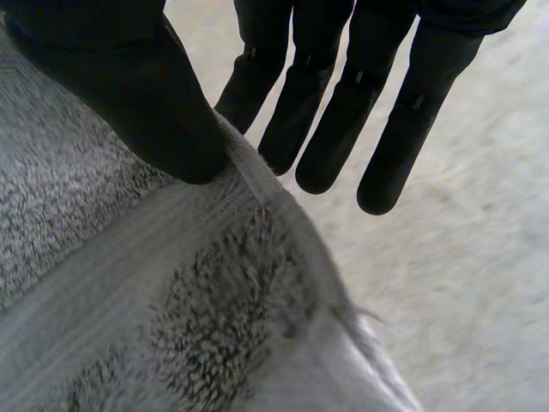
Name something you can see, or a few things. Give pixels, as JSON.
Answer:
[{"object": "towel", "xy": [171, 300]}]

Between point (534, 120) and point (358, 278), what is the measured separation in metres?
0.39

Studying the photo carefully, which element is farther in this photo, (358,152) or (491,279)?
(358,152)

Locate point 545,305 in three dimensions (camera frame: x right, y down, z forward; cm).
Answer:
(40.7, 15.1, 49.6)

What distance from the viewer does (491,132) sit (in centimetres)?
56.9

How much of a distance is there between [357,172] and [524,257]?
0.952ft

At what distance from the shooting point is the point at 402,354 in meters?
0.53

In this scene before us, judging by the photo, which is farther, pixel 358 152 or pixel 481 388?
pixel 358 152

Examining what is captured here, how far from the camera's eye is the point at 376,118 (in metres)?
0.63

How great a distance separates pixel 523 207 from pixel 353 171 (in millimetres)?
273

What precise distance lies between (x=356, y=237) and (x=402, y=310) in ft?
0.45

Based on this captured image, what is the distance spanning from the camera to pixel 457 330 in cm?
51.8

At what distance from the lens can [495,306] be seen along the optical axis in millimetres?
512

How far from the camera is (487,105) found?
0.58 metres

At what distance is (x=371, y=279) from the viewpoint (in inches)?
22.37

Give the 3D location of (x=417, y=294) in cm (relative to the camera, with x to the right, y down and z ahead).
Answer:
(23.6, 14.8, 54.5)

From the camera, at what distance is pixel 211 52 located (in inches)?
29.60
